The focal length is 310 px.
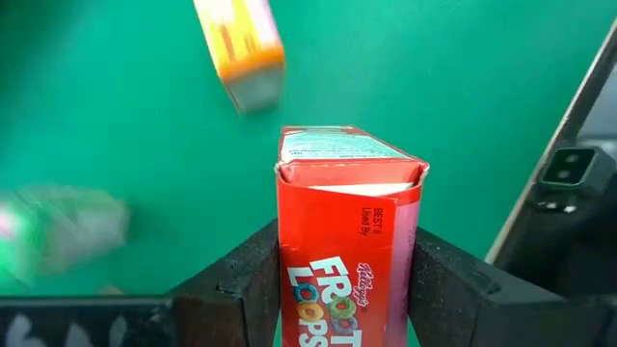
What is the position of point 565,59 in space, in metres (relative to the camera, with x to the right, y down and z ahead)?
(0.288, -0.133, 0.350)

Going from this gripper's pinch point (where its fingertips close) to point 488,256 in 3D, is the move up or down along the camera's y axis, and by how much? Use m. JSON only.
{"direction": "down", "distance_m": 0.069}

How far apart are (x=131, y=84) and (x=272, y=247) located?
0.910 ft

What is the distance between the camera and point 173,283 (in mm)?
295

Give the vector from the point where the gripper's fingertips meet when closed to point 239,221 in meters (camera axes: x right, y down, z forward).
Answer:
(-0.079, 0.024, 0.193)

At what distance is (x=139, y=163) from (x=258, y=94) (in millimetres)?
134

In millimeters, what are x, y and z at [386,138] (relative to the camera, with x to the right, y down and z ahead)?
(77, -39, 321)

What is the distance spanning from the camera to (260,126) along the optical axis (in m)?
0.303

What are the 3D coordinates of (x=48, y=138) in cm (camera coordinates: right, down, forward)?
(-23.6, -3.4, 27.7)

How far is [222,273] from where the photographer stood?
66mm

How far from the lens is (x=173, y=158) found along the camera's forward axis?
0.293 metres

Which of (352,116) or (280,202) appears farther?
(352,116)

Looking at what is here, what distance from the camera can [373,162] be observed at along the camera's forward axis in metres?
0.075

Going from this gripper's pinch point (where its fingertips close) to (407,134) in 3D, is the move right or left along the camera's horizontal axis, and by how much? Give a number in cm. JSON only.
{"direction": "right", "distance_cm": 9.0}

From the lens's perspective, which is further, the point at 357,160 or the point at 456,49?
the point at 456,49

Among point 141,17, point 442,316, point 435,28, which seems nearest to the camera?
point 442,316

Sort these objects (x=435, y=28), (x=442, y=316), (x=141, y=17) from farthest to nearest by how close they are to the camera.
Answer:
(x=435, y=28), (x=141, y=17), (x=442, y=316)

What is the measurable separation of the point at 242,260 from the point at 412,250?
0.045m

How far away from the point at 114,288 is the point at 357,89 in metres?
0.301

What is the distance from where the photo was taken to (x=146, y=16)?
0.941 ft

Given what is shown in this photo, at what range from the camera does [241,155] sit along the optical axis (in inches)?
11.86

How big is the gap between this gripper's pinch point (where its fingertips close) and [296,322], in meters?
0.035

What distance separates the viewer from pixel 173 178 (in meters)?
0.293

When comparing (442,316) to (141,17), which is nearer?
(442,316)

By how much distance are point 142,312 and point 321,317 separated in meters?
0.059

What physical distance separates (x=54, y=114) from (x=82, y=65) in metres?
0.051

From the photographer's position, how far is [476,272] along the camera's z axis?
6.7 centimetres
